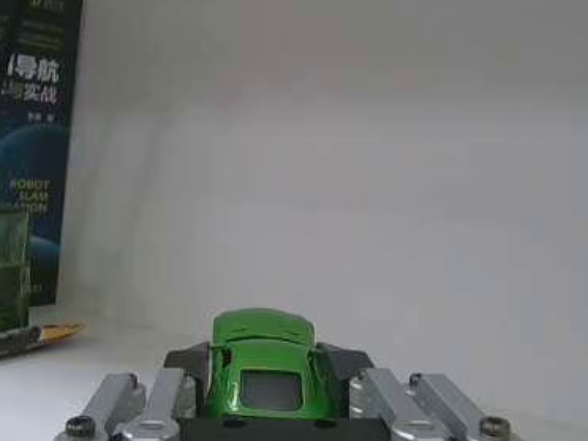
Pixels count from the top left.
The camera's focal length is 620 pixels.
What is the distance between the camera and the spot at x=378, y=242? It's about 36.8 cm away.
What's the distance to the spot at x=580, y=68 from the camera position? Roughly 31.4 cm from the viewpoint.
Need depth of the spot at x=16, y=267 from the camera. I'd estimate 38.5 cm.
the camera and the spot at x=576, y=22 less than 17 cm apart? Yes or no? No.
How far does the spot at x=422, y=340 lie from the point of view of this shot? I'd say 35.6 cm.
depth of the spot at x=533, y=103 Roughly 32.4 cm.
